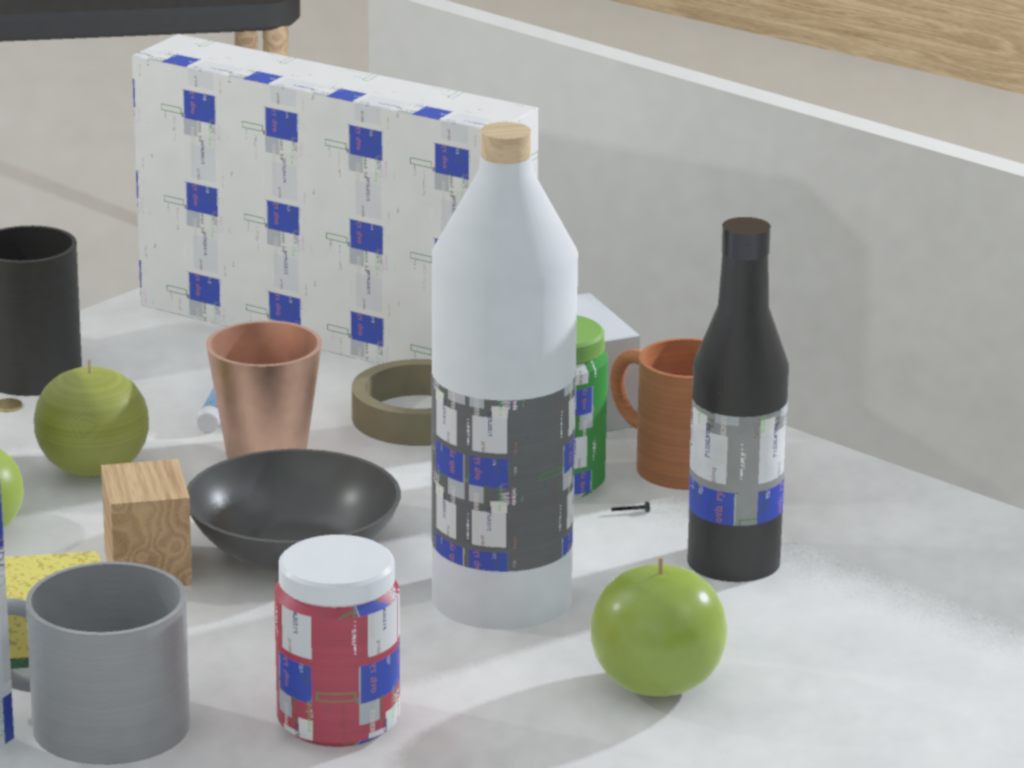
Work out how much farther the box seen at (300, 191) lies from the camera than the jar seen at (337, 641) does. 0.52 m
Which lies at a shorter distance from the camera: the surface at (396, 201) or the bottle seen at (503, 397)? the bottle seen at (503, 397)
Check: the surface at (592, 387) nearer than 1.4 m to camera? no
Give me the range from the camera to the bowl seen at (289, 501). 2.35 m
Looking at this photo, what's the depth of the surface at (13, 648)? 2.16 m
